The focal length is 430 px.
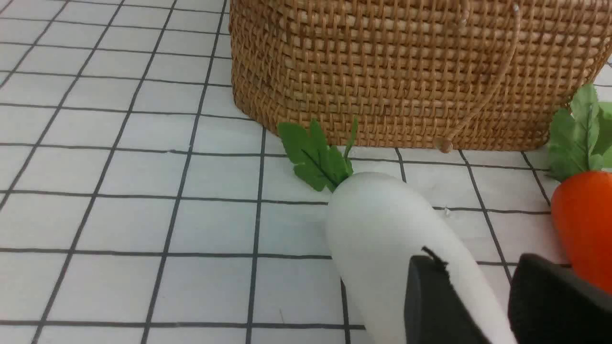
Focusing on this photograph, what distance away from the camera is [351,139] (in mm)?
280

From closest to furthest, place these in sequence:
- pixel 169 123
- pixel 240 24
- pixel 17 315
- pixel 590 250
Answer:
pixel 17 315 < pixel 590 250 < pixel 240 24 < pixel 169 123

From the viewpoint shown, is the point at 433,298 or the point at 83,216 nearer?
the point at 433,298

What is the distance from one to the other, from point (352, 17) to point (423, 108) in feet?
0.256

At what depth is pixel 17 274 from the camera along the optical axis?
0.698 feet

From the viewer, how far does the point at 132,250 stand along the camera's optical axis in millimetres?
228

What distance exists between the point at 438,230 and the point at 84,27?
33.6 cm

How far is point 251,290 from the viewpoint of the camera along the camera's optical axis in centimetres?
21.8

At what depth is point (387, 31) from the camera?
24.0 cm

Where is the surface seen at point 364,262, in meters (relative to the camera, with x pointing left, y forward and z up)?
(-0.024, 0.187, -0.037)

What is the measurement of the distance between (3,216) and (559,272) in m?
0.260

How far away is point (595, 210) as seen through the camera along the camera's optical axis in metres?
0.233

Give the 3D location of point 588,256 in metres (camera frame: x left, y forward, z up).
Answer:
(-0.147, 0.228, -0.042)

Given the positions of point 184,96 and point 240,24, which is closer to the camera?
point 240,24

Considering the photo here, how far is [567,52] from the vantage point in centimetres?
25.6

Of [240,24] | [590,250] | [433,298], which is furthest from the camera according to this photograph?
[240,24]

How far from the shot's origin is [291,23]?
23.7 cm

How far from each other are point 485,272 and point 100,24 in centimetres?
35.5

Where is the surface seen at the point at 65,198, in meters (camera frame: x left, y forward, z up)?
(0.137, 0.246, -0.012)

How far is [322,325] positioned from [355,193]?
0.216ft

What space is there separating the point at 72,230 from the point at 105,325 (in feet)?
0.200

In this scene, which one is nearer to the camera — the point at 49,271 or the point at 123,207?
the point at 49,271

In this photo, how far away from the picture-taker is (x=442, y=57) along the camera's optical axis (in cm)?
25.2
